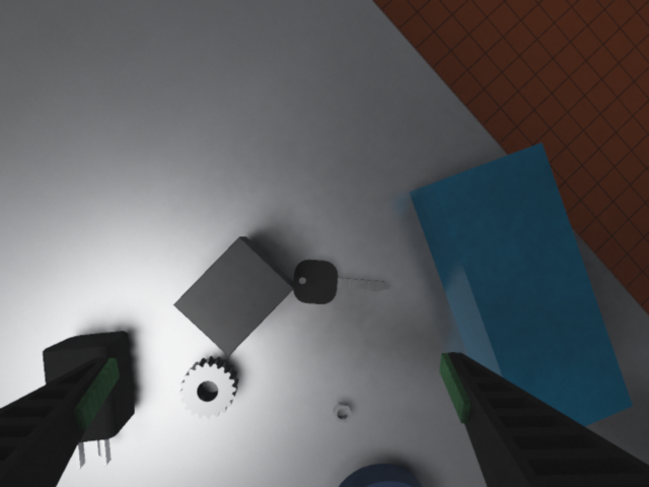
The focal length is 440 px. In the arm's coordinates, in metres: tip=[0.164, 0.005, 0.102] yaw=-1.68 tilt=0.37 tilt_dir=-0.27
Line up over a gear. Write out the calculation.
Gear: pixel (204, 397)
Where the gripper would land: (282, 305)
Error right in the picture: about -0.043 m
Error up in the picture: about -0.047 m
Picture right, in the arm's axes = (cos(yaw), sin(yaw)) = (cos(-1.68), sin(-1.68)) = (-0.109, -0.994)
Picture up, in the arm's axes = (-sin(yaw), cos(yaw)) = (0.994, -0.109)
Move = error right * picture right + error up * picture up = -0.043 * (-0.109, -0.994) + (-0.047) * (0.994, -0.109) = (-0.042, 0.048) m
New position = tip + move = (0.164, 0.005) + (-0.042, 0.048) = (0.122, 0.053) m
Length of the move = sqrt((-0.042)^2 + 0.048^2) = 0.064 m
Lined up before moving (within 0.02 m)? 0.064 >= 0.02, so no
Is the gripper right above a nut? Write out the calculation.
Nut: pixel (346, 416)
Where the gripper would land: (282, 305)
Error right in the picture: about 0.036 m
Error up in the picture: about -0.064 m
Picture right, in the arm's axes = (cos(yaw), sin(yaw)) = (cos(-1.68), sin(-1.68)) = (-0.109, -0.994)
Picture up, in the arm's axes = (-sin(yaw), cos(yaw)) = (0.994, -0.109)
Move = error right * picture right + error up * picture up = 0.036 * (-0.109, -0.994) + (-0.064) * (0.994, -0.109) = (-0.068, -0.029) m
New position = tip + move = (0.164, 0.005) + (-0.068, -0.029) = (0.096, -0.024) m
Length of the move = sqrt((-0.068)^2 + (-0.029)^2) = 0.074 m
Lined up (within 0.02 m)? 0.074 >= 0.02, so no
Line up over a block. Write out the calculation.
Block: pixel (234, 295)
Where the gripper would land: (282, 305)
Error right in the picture: about -0.022 m
Error up in the picture: about 0.011 m
Picture right, in the arm's axes = (cos(yaw), sin(yaw)) = (cos(-1.68), sin(-1.68)) = (-0.109, -0.994)
Picture up, in the arm's axes = (-sin(yaw), cos(yaw)) = (0.994, -0.109)
Move = error right * picture right + error up * picture up = -0.022 * (-0.109, -0.994) + 0.011 * (0.994, -0.109) = (0.013, 0.021) m
New position = tip + move = (0.164, 0.005) + (0.013, 0.021) = (0.177, 0.026) m
Length of the move = sqrt(0.013^2 + 0.021^2) = 0.025 m
Lined up before moving (within 0.02 m)? 0.025 >= 0.02, so no
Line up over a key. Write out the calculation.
Key: pixel (326, 282)
Where the gripper would land: (282, 305)
Error right in the picture: about 0.025 m
Error up in the picture: about 0.013 m
Picture right, in the arm's axes = (cos(yaw), sin(yaw)) = (cos(-1.68), sin(-1.68)) = (-0.109, -0.994)
Picture up, in the arm's axes = (-sin(yaw), cos(yaw)) = (0.994, -0.109)
Move = error right * picture right + error up * picture up = 0.025 * (-0.109, -0.994) + 0.013 * (0.994, -0.109) = (0.010, -0.026) m
New position = tip + move = (0.164, 0.005) + (0.010, -0.026) = (0.174, -0.021) m
Length of the move = sqrt(0.010^2 + (-0.026)^2) = 0.028 m
Lined up before moving (within 0.02 m)? 0.028 >= 0.02, so no
